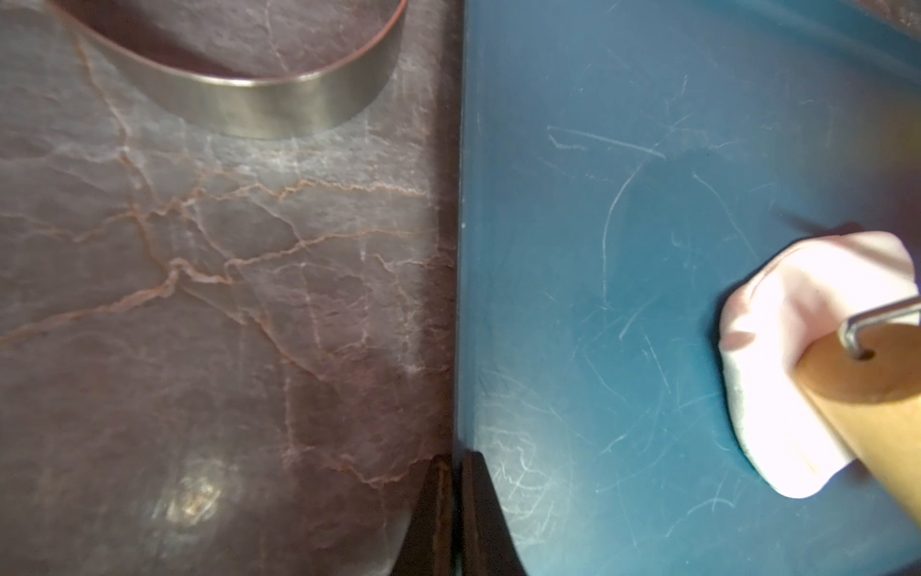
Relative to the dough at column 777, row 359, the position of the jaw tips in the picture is lower.
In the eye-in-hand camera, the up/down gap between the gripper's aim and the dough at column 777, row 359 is 10mm up.
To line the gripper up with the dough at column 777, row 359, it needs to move 121mm right.
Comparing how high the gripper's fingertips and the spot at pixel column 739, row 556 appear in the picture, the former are higher.
